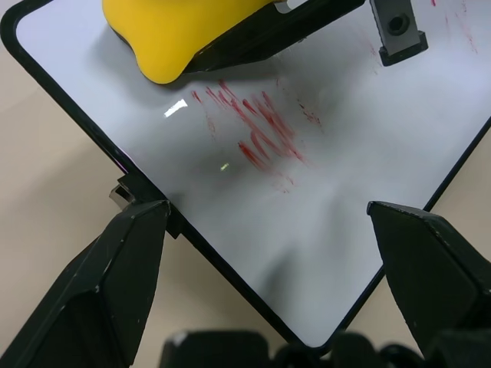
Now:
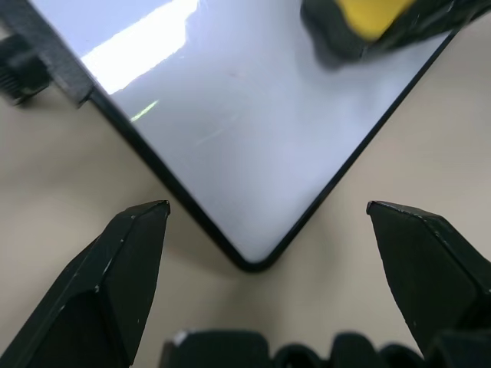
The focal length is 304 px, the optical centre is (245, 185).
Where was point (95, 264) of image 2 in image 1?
on the gripper
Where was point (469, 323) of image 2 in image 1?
on the gripper
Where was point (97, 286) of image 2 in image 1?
on the gripper
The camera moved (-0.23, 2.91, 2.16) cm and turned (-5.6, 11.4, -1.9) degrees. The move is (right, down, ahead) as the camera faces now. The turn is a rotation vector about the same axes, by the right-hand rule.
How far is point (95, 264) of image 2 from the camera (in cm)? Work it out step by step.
Same point in image 1: it moves with the camera, so can't triangulate
Estimated depth ≈ 6.2 cm
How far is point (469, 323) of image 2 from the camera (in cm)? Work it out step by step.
Same point in image 1: it moves with the camera, so can't triangulate
Estimated depth ≈ 6.1 cm
